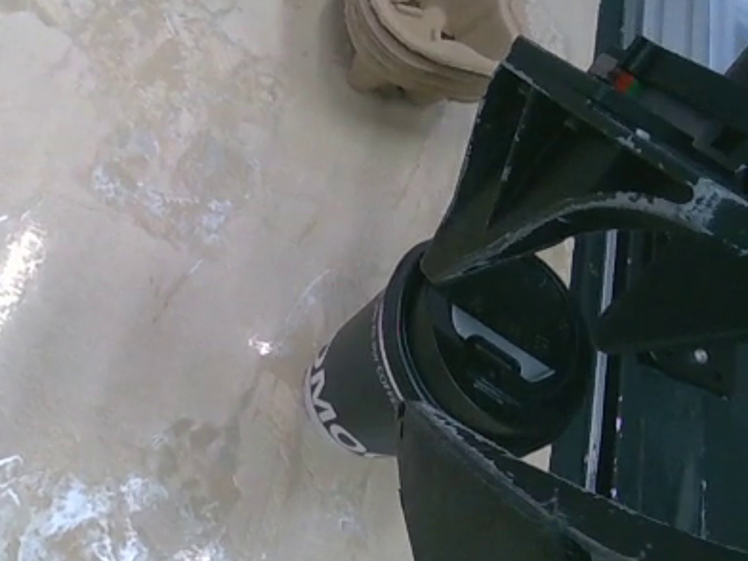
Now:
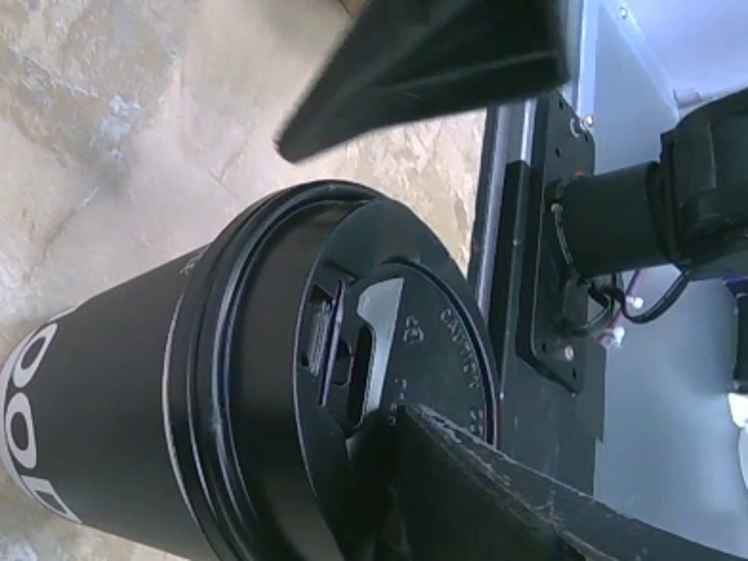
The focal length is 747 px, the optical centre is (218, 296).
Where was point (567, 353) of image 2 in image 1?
[699, 356]
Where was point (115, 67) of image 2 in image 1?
[211, 181]
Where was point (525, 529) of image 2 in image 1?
on the gripper
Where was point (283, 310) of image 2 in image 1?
moved
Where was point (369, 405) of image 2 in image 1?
moved
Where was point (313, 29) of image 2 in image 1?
[379, 122]
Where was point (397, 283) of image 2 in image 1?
moved
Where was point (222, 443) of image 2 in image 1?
moved
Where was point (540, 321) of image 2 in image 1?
[662, 328]
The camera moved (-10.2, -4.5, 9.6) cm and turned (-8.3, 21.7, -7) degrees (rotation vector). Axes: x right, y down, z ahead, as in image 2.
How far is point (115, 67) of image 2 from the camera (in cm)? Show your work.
Same point in image 1: (211, 181)
Lens distortion: small
With the camera's turn undone = (211, 181) rotated by (8.3, -21.7, 7) degrees = (-69, 33)
Shift in x = -69 - 115 = -184 px
Pixels from centre = -69 - 218 = -287 px
Depth = (focal length · move right - pixels from centre · move ahead) / shift = (747 · (-10.2) - (-287) · 9.6) / (-184) = (-7619.4 - (-2755.2)) / (-184) = -4864.2 / (-184) = 26.4 cm
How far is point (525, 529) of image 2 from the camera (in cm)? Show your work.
Same point in image 1: it moves with the camera, so can't triangulate
Depth by eye ≈ 8.6 cm
